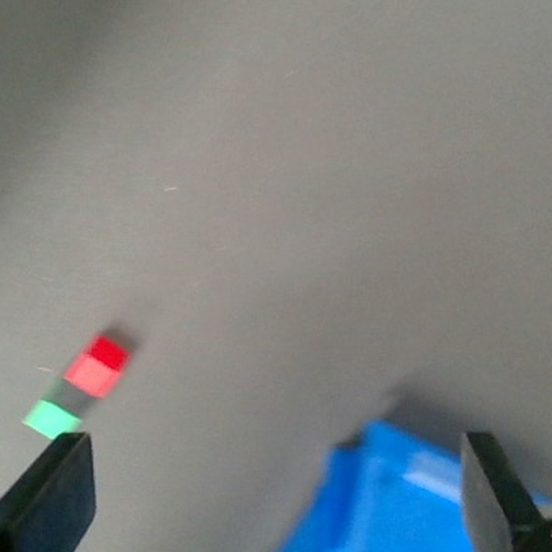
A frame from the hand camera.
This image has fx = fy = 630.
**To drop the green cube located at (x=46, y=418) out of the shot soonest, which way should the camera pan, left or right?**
Right

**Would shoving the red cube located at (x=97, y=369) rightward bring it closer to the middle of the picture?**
Yes

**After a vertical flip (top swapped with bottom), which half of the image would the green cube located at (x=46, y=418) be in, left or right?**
Left

